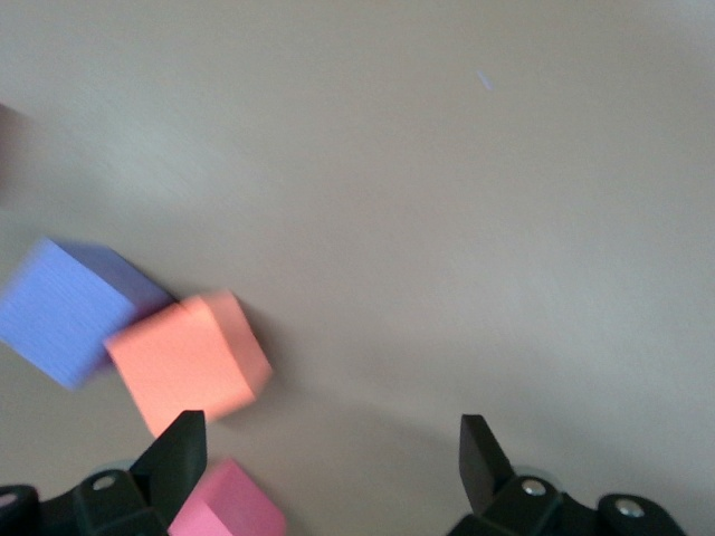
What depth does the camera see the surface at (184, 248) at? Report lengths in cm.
29.5
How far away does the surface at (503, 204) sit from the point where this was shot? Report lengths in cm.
30.7
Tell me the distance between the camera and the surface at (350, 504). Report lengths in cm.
30.7
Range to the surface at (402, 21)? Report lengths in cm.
29.9
